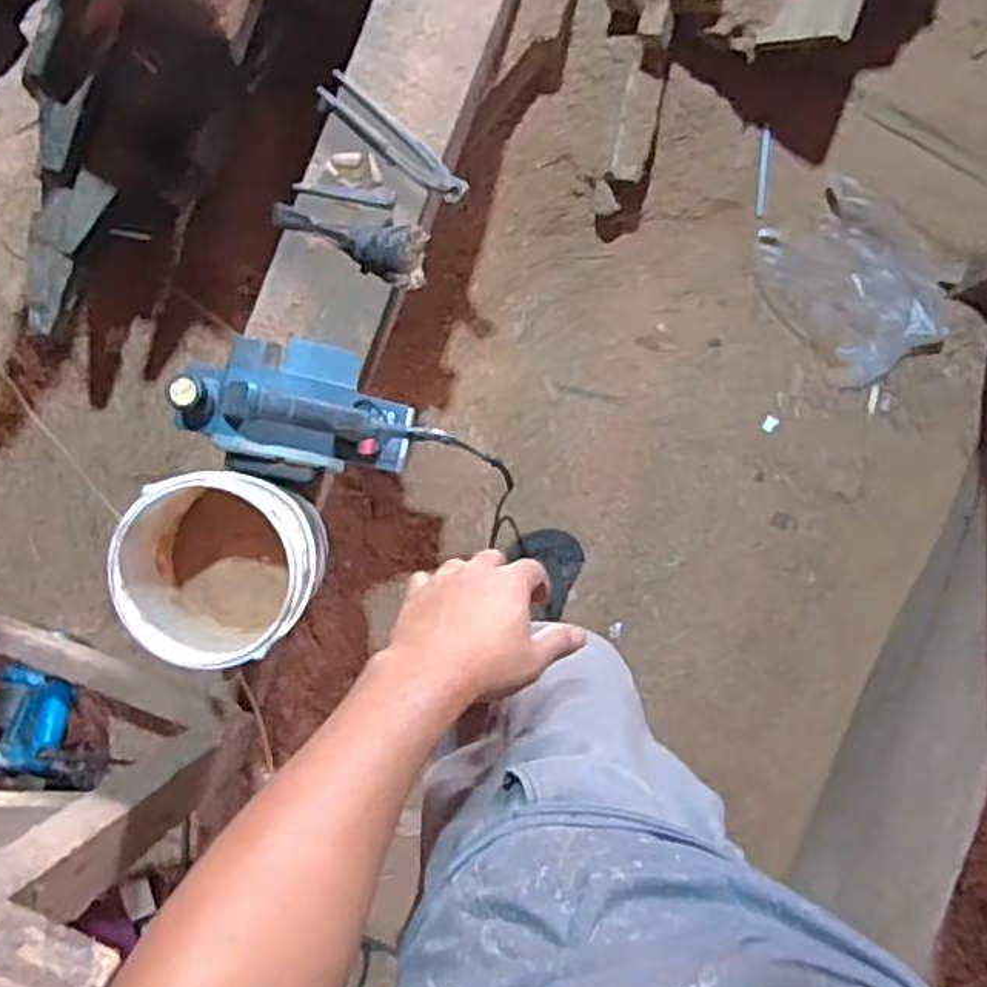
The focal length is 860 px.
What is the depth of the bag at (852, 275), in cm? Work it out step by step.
Opposite edges: (832, 184), (927, 355)
Real size across the line of sight ≈ 28.5 cm
Size in the image = √((927 - 832)² + (355 - 184)²) = 196 px
Distance = focal length × real size / size in the image = 860 × 28.5 / 196 = 125.1 cm
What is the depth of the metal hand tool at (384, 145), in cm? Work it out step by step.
Opposite edges: (326, 85), (459, 202)
Real size across the line of sight ≈ 21.0 cm
Size in the image = √((459 - 326)² + (202 - 85)²) = 177 px
Distance = focal length × real size / size in the image = 860 × 21.0 / 177 = 102.0 cm
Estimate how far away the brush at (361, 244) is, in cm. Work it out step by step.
Opposite edges: (274, 225), (426, 250)
Real size across the line of sight ≈ 18.5 cm
Size in the image = √((426 - 274)² + (250 - 225)²) = 154 px
Distance = focal length × real size / size in the image = 860 × 18.5 / 154 = 103.3 cm
